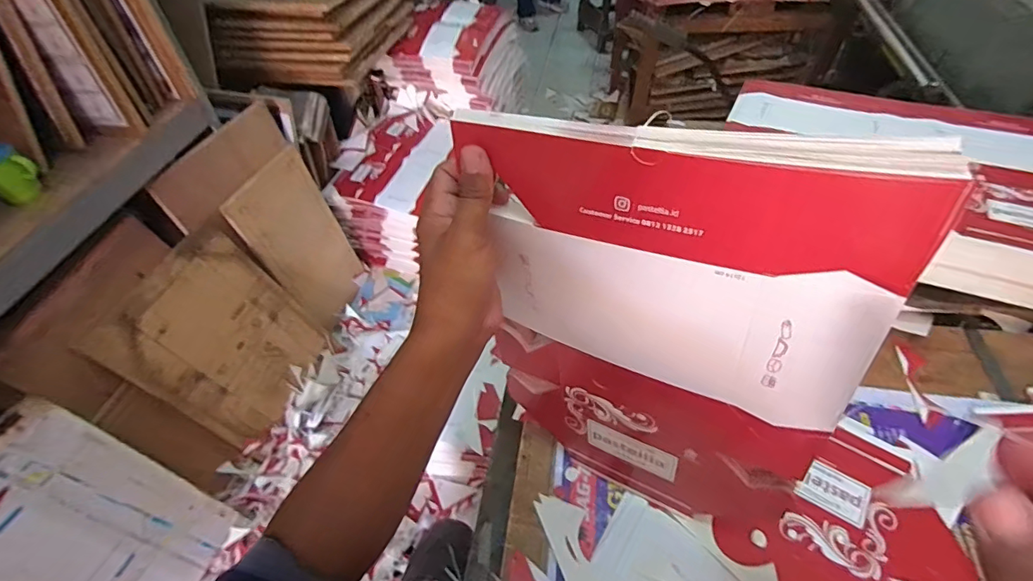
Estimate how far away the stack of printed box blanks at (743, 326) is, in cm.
37.3
